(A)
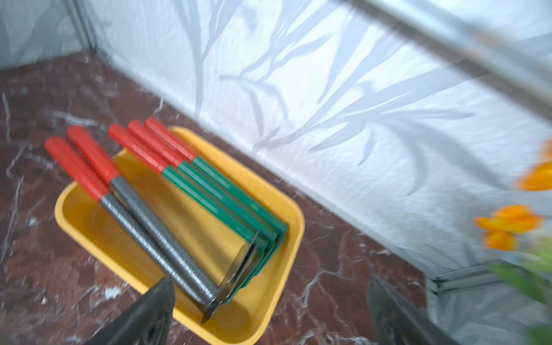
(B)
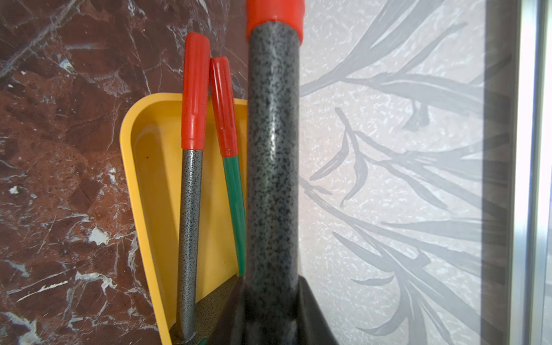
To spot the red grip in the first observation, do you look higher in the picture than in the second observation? No.
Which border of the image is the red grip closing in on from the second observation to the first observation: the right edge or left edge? Left edge.
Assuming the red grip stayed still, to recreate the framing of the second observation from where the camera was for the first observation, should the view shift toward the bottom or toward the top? Toward the bottom.
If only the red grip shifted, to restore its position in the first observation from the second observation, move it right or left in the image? Left.
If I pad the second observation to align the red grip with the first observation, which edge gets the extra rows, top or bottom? Top.
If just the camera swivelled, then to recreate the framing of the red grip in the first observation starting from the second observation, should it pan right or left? Right.
